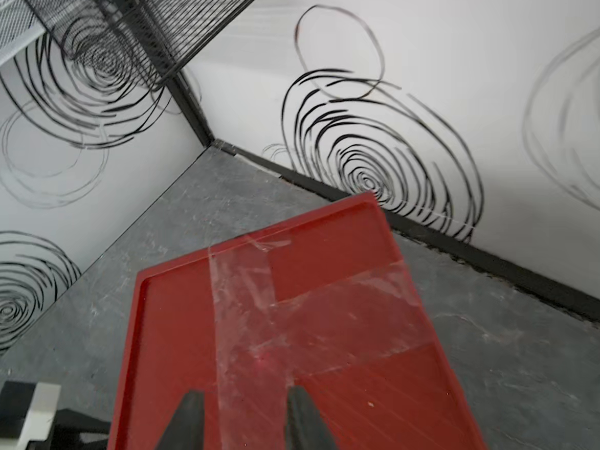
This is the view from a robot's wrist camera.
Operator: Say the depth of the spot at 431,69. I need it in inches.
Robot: I'd say 14.0 inches.
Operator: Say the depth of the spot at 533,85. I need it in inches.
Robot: I'd say 12.4 inches.
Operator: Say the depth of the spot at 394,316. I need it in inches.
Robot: I'd say 7.9 inches.
